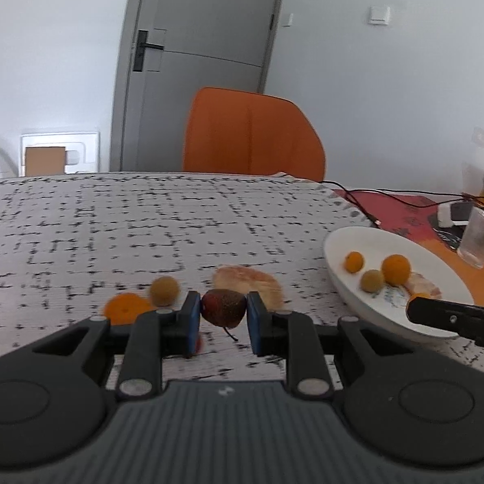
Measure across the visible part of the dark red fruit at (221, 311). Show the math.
Real span ≈ 1.8 cm
Edge pixels: (217, 326), (228, 289)
Span in pixels = √((228 − 217)² + (326 − 289)²) = 39 px
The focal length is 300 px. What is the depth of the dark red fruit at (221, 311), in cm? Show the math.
Depth = focal length × real span / span in pixels = 300 × 1.8 / 39 = 13.8 cm
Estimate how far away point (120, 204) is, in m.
0.399
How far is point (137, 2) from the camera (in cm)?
122.0
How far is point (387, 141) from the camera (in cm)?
97.2
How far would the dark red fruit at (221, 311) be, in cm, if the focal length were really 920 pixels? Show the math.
Depth = focal length × real span / span in pixels = 920 × 1.8 / 39 = 42.5 cm
